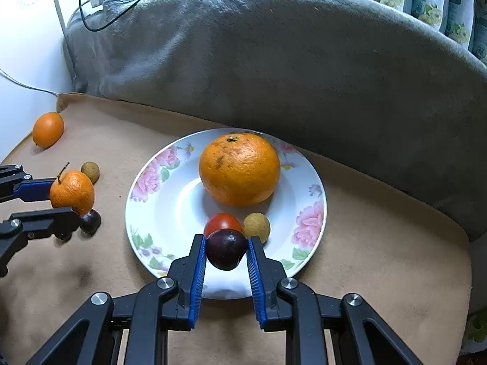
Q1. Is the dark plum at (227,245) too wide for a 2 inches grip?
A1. No

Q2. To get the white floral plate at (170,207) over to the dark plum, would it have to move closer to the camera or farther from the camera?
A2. closer

